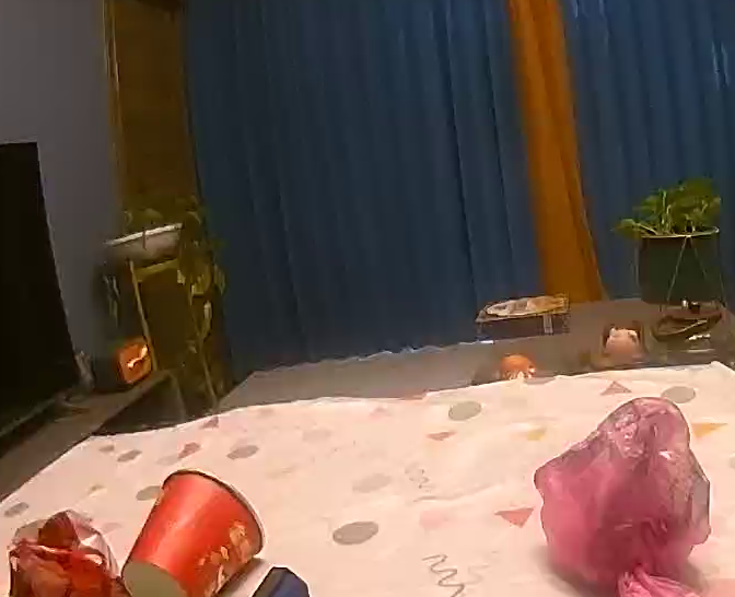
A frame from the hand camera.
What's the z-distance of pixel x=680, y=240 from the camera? About 124.4cm from the camera.
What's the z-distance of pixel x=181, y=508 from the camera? About 38.8cm from the camera.
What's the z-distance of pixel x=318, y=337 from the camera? About 350.5cm from the camera.
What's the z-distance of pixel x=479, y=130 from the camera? About 316.3cm from the camera.
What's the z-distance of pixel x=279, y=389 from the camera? About 321.9cm from the camera.
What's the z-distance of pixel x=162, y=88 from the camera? About 323.0cm from the camera.
